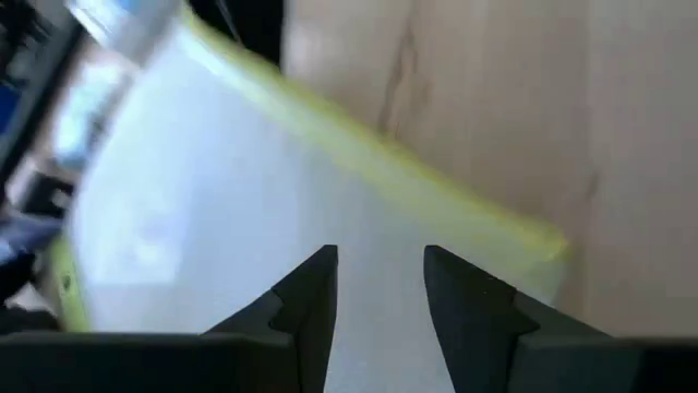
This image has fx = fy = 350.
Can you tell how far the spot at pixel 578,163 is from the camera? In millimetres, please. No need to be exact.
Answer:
The spot at pixel 578,163 sits 139 millimeters from the camera.
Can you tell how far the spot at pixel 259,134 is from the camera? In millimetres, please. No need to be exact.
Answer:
The spot at pixel 259,134 sits 232 millimeters from the camera.
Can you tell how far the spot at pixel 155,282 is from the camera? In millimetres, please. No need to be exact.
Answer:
The spot at pixel 155,282 sits 236 millimeters from the camera.
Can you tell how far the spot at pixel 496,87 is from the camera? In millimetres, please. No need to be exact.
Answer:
The spot at pixel 496,87 sits 167 millimeters from the camera.
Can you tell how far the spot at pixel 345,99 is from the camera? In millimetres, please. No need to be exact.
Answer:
The spot at pixel 345,99 sits 211 millimeters from the camera.
